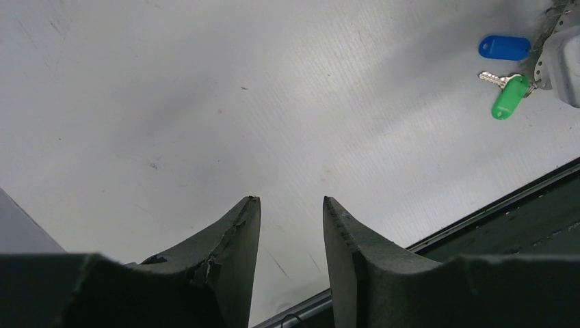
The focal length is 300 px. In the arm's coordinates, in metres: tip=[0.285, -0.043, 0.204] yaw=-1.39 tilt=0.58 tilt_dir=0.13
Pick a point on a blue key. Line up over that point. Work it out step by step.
Blue key: at (508, 48)
Where the gripper would land: (287, 134)
Offset right in the picture ≈ 0.221 m
Offset up in the picture ≈ 0.091 m
Picture right, in the arm's axes = (cos(yaw), sin(yaw)) = (cos(-1.39), sin(-1.39)) = (0.180, -0.984)
Picture up, in the arm's axes = (-sin(yaw), cos(yaw)) = (0.984, 0.180)
Move = offset right × picture right + offset up × picture up = 0.221 × (0.180, -0.984) + 0.091 × (0.984, 0.180) = (0.129, -0.201) m
New position = tip + move = (0.285, -0.043) + (0.129, -0.201) = (0.414, -0.244) m
Length of the move = √(0.129² + (-0.201)²) = 0.239 m
Lined up already (within 0.02 m)? 0.239 ≥ 0.02, so no
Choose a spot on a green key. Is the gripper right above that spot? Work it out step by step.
Green key: at (516, 88)
Where the gripper would land: (287, 134)
Offset right in the picture ≈ 0.244 m
Offset up in the picture ≈ 0.051 m
Picture right, in the arm's axes = (cos(yaw), sin(yaw)) = (cos(-1.39), sin(-1.39)) = (0.180, -0.984)
Picture up, in the arm's axes = (-sin(yaw), cos(yaw)) = (0.984, 0.180)
Move = offset right × picture right + offset up × picture up = 0.244 × (0.180, -0.984) + 0.051 × (0.984, 0.180) = (0.094, -0.231) m
New position = tip + move = (0.285, -0.043) + (0.094, -0.231) = (0.379, -0.274) m
Length of the move = √(0.094² + (-0.231)²) = 0.249 m
Lined up (within 0.02 m)? 0.249 ≥ 0.02, so no
